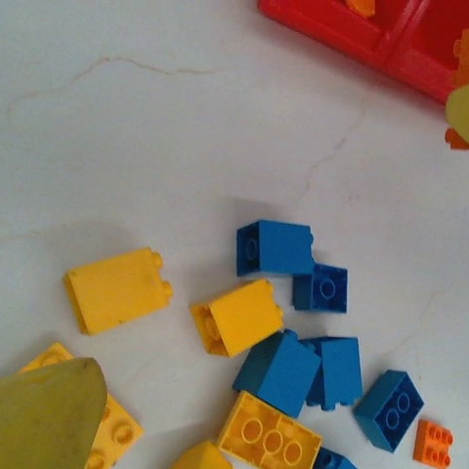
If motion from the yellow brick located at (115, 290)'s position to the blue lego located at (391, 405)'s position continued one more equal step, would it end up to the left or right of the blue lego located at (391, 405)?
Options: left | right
right
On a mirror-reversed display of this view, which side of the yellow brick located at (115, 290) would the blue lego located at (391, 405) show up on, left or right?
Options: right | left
left
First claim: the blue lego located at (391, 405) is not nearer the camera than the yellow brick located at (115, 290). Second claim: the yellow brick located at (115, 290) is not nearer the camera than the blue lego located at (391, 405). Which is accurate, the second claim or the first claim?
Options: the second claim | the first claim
the first claim
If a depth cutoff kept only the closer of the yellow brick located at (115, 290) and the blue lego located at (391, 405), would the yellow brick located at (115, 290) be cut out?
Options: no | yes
no
